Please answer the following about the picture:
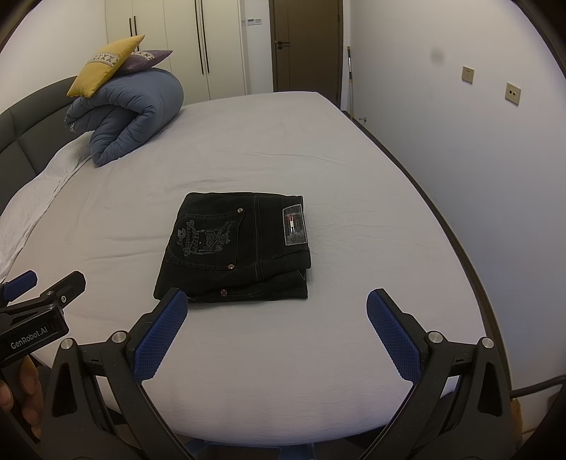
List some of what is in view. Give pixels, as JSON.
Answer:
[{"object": "bed", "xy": [318, 159]}]

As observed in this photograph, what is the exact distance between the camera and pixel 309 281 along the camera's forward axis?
52.4cm

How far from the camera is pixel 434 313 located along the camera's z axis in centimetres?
43.4

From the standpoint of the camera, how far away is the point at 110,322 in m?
0.409

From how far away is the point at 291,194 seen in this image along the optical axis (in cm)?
76.7

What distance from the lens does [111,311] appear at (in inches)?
17.00

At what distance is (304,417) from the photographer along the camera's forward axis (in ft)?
0.991

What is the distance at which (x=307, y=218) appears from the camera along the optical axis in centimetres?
68.2

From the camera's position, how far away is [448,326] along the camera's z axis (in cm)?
40.1
